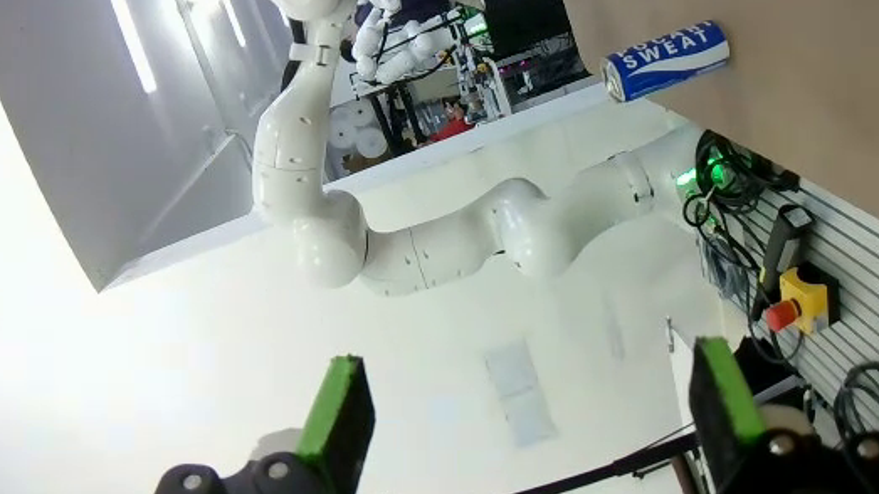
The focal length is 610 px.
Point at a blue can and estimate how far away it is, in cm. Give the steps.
Pixel: (691, 52)
Opposite edges: (657, 39), (673, 83)
Span in the image = sqrt((673 - 657)^2 + (83 - 39)^2) = 47 px
Physical span: about 4.9 cm
Depth = focal length * physical span / span in the image = 610 * 4.9 / 47 = 63.6 cm
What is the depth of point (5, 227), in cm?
177.7
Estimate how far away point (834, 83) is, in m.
0.44
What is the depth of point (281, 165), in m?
0.84
